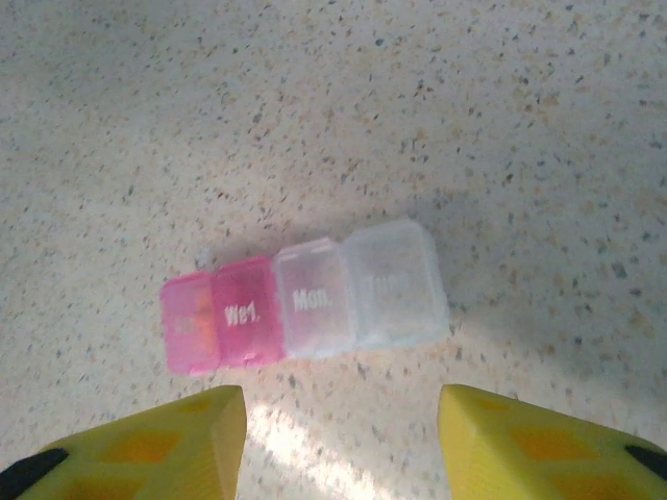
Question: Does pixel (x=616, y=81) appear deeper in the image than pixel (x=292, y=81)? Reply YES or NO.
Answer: NO

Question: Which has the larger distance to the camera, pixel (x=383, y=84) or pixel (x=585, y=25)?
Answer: pixel (x=383, y=84)

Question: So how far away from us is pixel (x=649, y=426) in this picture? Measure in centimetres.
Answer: 11.9

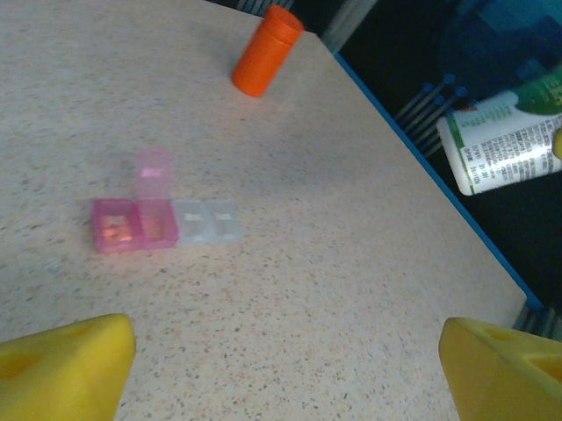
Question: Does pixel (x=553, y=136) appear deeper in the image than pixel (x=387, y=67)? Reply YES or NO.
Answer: NO

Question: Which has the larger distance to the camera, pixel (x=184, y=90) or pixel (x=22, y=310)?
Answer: pixel (x=184, y=90)

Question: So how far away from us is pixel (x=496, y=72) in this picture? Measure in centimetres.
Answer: 62.0

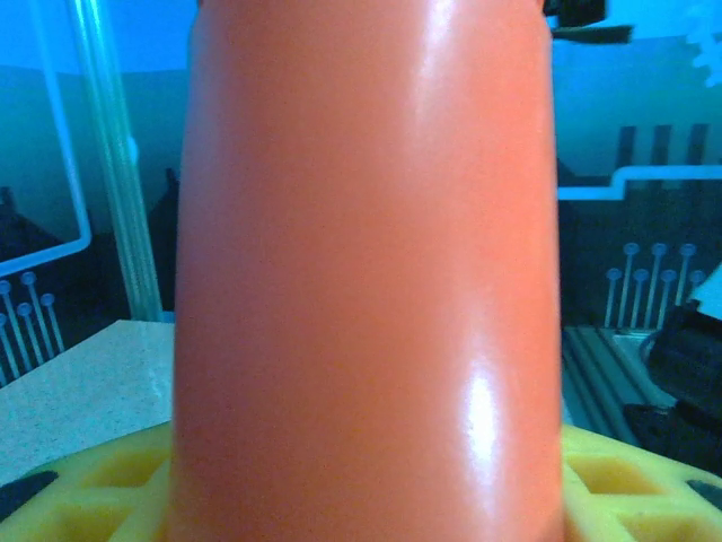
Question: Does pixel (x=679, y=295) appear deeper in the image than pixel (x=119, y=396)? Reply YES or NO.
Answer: YES

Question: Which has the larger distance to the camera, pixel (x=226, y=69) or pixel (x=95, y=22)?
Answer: pixel (x=95, y=22)

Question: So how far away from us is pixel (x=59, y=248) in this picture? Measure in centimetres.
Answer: 64.9

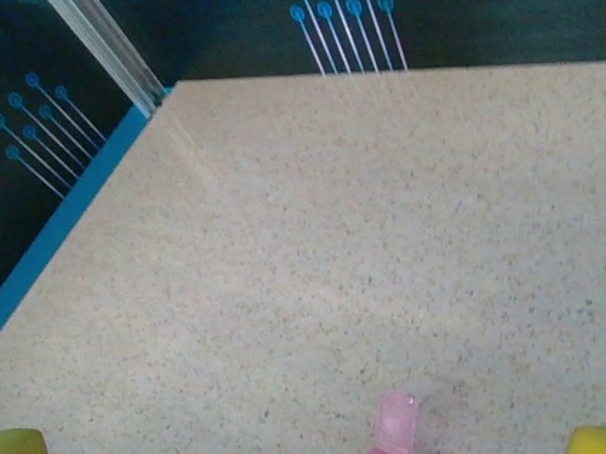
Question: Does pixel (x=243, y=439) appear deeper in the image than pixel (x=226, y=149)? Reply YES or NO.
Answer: NO

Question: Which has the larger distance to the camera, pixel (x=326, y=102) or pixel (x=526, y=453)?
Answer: pixel (x=326, y=102)

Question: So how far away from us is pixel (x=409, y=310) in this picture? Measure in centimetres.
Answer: 45.0

